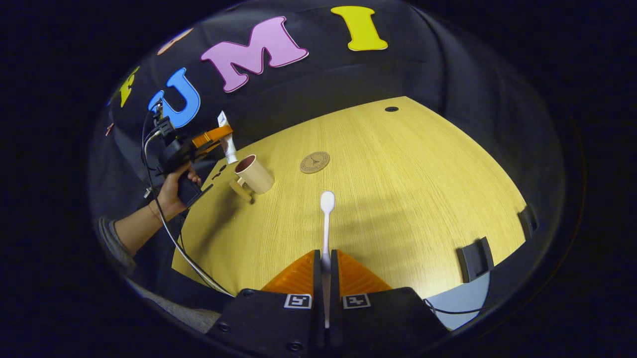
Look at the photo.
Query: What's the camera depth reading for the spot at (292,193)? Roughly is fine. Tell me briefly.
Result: Roughly 39 cm.
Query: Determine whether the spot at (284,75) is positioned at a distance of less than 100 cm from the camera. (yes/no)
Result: yes
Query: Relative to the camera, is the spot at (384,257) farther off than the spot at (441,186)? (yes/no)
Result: no
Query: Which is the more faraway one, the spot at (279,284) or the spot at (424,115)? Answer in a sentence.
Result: It would be the spot at (424,115).
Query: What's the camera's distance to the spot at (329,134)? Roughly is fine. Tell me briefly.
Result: Close to 53 cm.
